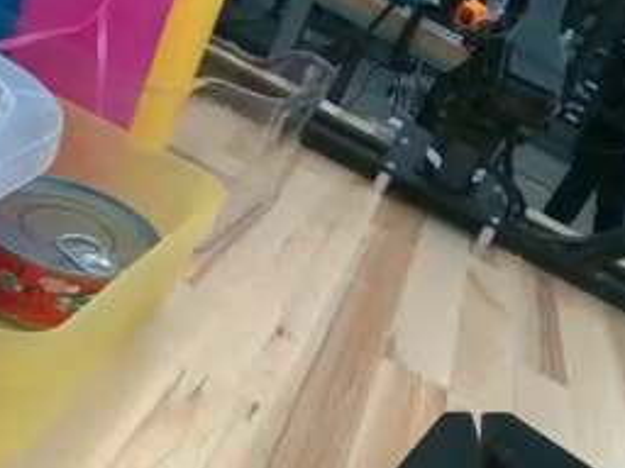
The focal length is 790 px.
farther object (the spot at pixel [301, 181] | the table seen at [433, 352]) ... The spot at pixel [301, 181].
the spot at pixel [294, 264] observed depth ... 53 centimeters.
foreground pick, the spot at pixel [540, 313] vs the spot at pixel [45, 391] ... The spot at pixel [45, 391].
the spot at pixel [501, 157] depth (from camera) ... 74 centimeters.
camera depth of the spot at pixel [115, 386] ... 35 centimeters.
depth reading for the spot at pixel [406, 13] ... 207 centimeters.
